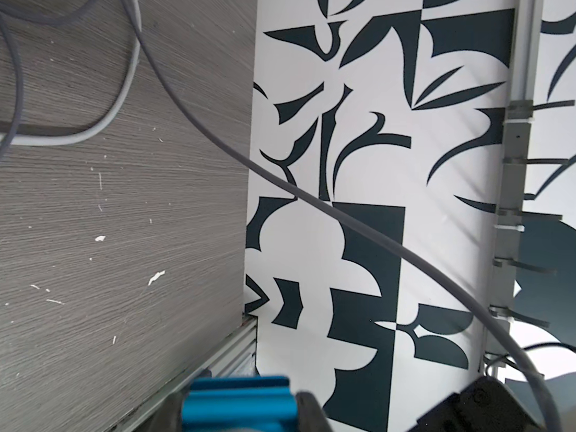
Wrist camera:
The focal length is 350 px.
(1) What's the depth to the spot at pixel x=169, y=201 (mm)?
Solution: 461 millimetres
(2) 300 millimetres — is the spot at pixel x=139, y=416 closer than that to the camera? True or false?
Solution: false
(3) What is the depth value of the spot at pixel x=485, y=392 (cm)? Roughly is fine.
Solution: 19 centimetres
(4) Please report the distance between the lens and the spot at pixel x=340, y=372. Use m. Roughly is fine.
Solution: 0.75 metres
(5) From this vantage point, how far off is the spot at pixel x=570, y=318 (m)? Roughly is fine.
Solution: 0.63 metres
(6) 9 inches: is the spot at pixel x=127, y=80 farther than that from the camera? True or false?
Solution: true
